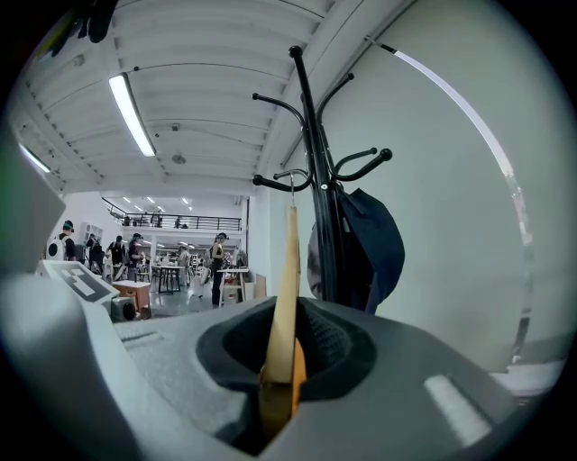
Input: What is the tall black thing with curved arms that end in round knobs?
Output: It is a coat stand.
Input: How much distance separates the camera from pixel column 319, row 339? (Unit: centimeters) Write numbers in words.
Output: Seven centimetres.
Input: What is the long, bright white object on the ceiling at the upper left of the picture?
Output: A ceiling light
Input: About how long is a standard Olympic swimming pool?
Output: An Olympic swimming pool is 50 metres long.
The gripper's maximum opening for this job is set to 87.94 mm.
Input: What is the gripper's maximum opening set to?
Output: 87.94 mm
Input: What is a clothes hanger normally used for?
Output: Hanging up clothes
